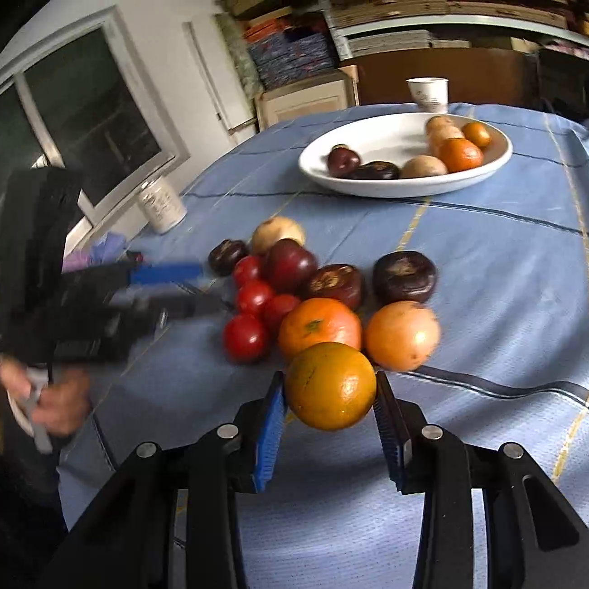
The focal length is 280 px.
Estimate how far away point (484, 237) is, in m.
0.193
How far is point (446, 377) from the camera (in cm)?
13.8
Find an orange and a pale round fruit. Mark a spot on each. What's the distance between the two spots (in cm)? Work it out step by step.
Orange: at (330, 385), depth: about 9.8 cm
Pale round fruit: at (403, 332), depth: about 13.5 cm
Difference in the image plane: about 3.9 cm
Depth difference = 13.5 - 9.8 = 3.7 cm
Total distance = sqrt(difference in the image plane^2 + depth difference^2) = sqrt(3.9^2 + 3.7^2) = 5.4 cm
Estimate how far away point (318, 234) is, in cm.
25.1
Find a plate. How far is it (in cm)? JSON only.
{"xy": [391, 137], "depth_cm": 35.2}
